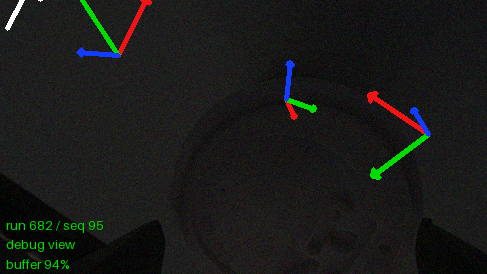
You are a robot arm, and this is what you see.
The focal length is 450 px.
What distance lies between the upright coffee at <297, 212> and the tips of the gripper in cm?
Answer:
0.8 cm
